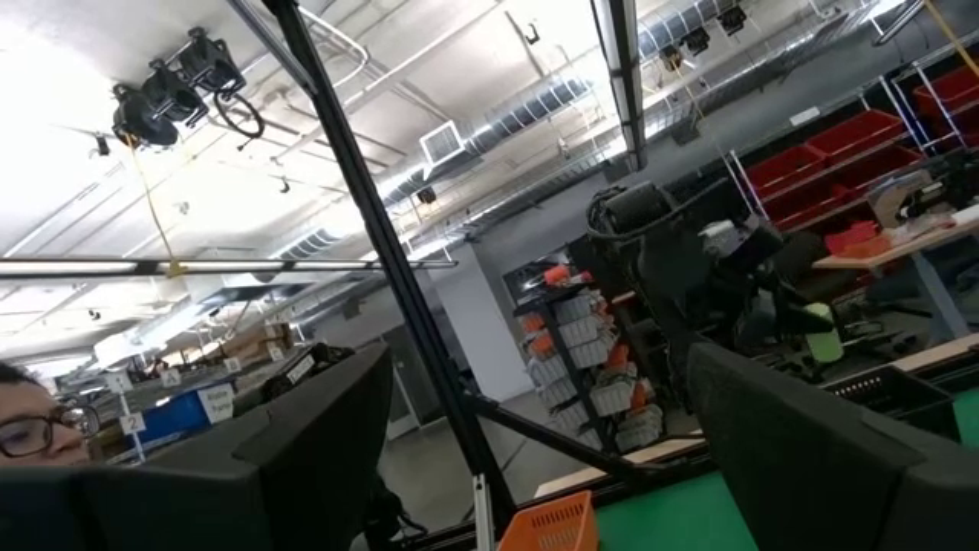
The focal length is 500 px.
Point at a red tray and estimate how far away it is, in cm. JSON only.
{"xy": [875, 127], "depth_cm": 352.2}
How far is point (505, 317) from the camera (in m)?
4.468
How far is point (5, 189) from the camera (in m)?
2.493
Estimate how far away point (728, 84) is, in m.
3.951
